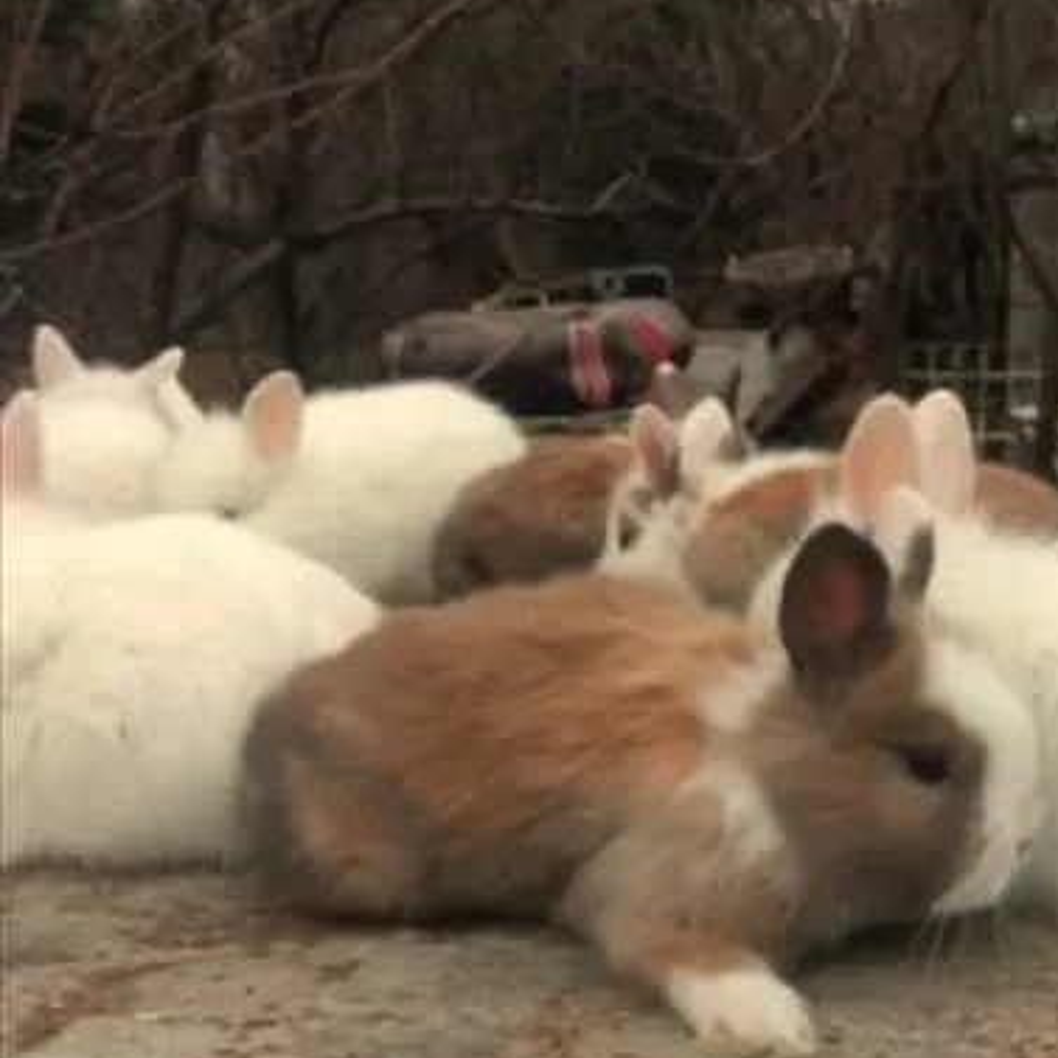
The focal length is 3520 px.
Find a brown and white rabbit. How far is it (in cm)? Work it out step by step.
Location: (658, 778)
Edges: (242, 789), (1028, 773)
Size in pixels = √((1028 - 242)² + (789 - 773)²) = 786 px
Physical size ≈ 20.8 cm
Depth = focal length · physical size / size in pixels = 3520 · 20.8 / 786 = 93.2 cm
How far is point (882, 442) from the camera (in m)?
1.005
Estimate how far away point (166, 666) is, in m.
0.999
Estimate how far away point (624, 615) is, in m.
0.989
